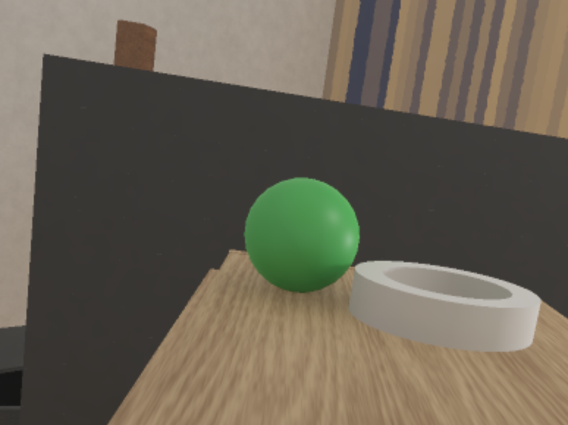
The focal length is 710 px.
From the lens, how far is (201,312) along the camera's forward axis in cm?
36.0

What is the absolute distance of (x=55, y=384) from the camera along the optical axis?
3.124ft

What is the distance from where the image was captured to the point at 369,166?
2.831ft

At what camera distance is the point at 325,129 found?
2.845 ft

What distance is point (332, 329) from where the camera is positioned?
0.360 meters
